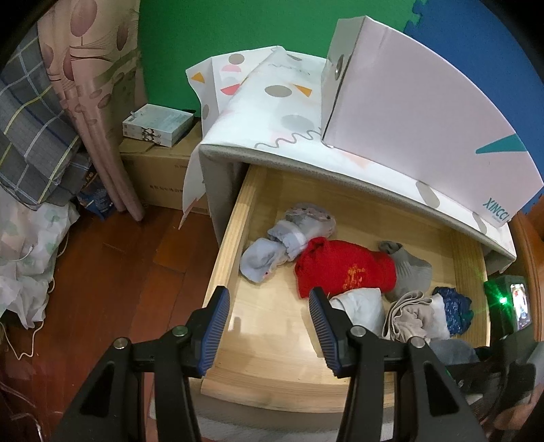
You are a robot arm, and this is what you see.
| estimated depth of the cardboard box @ (160, 180) | 0.502 m |
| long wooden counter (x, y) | Not in this picture |
| wooden drawer pixel | (235, 238) |
